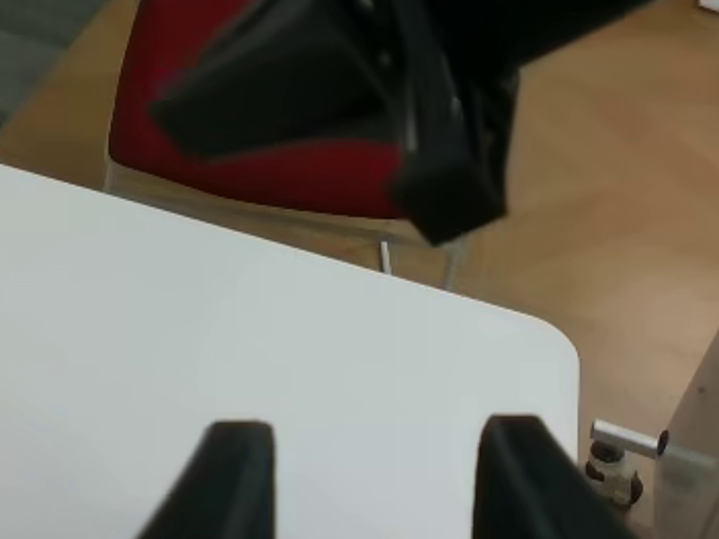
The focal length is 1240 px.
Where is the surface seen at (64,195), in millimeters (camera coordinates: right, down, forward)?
(-153, -38, 643)

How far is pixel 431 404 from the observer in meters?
0.584

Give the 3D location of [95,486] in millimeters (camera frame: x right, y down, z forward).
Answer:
(-106, 87, 504)

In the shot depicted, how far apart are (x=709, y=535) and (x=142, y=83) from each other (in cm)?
69.7

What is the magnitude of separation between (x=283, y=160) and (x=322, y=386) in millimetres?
632

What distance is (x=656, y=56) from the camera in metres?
2.663

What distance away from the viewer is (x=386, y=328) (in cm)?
61.8

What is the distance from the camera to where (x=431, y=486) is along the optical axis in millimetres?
546

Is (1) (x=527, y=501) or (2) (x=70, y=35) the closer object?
(1) (x=527, y=501)

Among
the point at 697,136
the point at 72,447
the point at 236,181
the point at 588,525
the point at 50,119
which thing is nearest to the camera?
the point at 588,525

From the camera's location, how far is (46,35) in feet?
6.418

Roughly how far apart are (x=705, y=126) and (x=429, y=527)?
206.5 centimetres

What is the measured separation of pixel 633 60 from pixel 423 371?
2.156 metres

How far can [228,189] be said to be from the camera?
3.916 feet

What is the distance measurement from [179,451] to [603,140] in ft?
6.181

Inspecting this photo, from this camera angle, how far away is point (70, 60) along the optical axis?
6.280 ft

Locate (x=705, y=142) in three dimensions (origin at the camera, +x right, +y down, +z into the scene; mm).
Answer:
(665, -245, 2394)

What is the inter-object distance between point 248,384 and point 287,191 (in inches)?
25.37

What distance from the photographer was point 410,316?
630mm

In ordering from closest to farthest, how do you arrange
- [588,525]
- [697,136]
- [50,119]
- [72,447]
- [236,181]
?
[588,525] → [72,447] → [236,181] → [50,119] → [697,136]

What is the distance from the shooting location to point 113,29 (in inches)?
79.33

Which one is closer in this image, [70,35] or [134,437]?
[134,437]

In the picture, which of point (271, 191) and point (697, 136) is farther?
point (697, 136)
